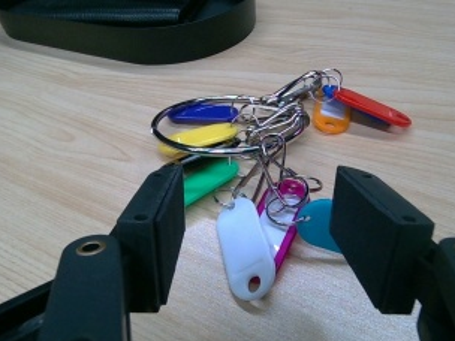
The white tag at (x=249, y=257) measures 2.0 centimetres across.
